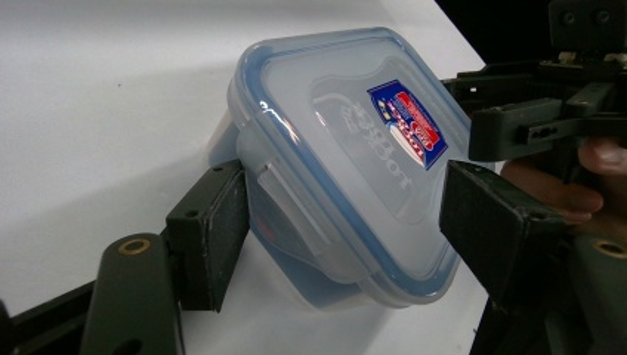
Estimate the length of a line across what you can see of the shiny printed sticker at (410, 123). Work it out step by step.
Real size ≈ 3.7 cm
Edges: (381, 86), (438, 157)
Size in pixels = sqrt((438 - 381)^2 + (157 - 86)^2) = 91 px
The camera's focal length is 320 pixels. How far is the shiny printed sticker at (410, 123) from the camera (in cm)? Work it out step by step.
Distance = focal length * real size / size in pixels = 320 * 3.7 / 91 = 13.0 cm
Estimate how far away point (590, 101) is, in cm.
13.9
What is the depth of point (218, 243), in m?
0.07
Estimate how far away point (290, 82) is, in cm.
10.4
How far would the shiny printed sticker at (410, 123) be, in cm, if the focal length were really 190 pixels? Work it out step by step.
Distance = focal length * real size / size in pixels = 190 * 3.7 / 91 = 7.7 cm
